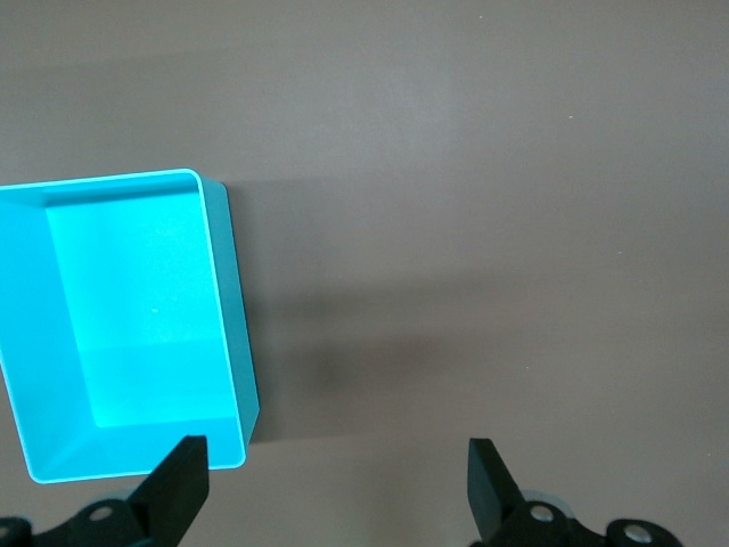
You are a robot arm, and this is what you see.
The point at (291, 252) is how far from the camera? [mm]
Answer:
Approx. 525mm.
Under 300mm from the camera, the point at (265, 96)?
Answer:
No.
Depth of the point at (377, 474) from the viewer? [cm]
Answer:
Approx. 59.0cm.
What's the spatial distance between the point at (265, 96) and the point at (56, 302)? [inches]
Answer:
Approx. 13.5in.
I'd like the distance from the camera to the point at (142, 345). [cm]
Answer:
Approx. 54.4cm.
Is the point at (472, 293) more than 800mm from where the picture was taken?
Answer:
No.
